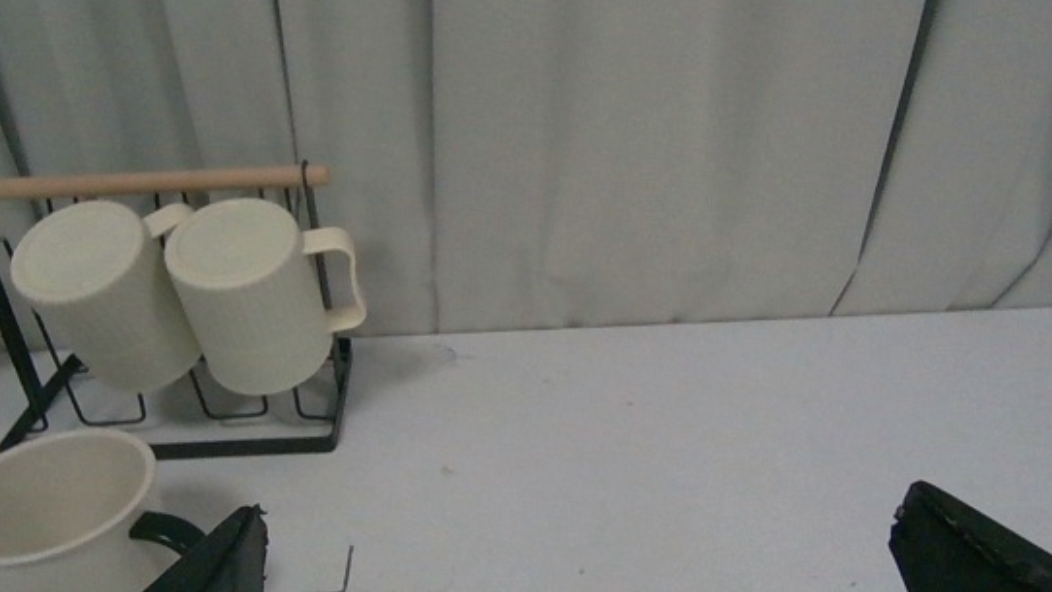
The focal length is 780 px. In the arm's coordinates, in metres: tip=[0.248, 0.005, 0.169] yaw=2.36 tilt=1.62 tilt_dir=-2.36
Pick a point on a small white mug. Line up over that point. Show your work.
Small white mug: at (237, 259)
Where the gripper would land: below the image
Offset right in the image ≈ -0.147 m
Offset up in the image ≈ 0.317 m
Image right, in the arm's axes = (cos(yaw), sin(yaw)) = (cos(2.36), sin(2.36)) = (-0.710, 0.704)
Image up, in the arm's axes = (-sin(yaw), cos(yaw)) = (-0.704, -0.710)
Move = offset right × image right + offset up × image up = -0.147 × (-0.710, 0.704) + 0.317 × (-0.704, -0.710) = (-0.119, -0.329) m
Goal = tip + move = (0.248, 0.005) + (-0.119, -0.329) = (0.129, -0.324) m
Distance to move = √((-0.119)² + (-0.329)²) = 0.350 m
Lined up before moving (within 0.02 m)? 0.350 ≥ 0.02, so no
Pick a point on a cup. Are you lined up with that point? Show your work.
Cup: at (86, 268)
Where the gripper would land: below the image
Offset right in the image ≈ -0.228 m
Offset up in the image ≈ 0.311 m
Image right, in the arm's axes = (cos(yaw), sin(yaw)) = (cos(2.36), sin(2.36)) = (-0.710, 0.704)
Image up, in the arm's axes = (-sin(yaw), cos(yaw)) = (-0.704, -0.710)
Move = offset right × image right + offset up × image up = -0.228 × (-0.710, 0.704) + 0.311 × (-0.704, -0.710) = (-0.057, -0.381) m
Goal = tip + move = (0.248, 0.005) + (-0.057, -0.381) = (0.191, -0.376) m
Distance to move = √((-0.057)² + (-0.381)²) = 0.385 m
Lined up (within 0.02 m)? 0.385 ≥ 0.02, so no
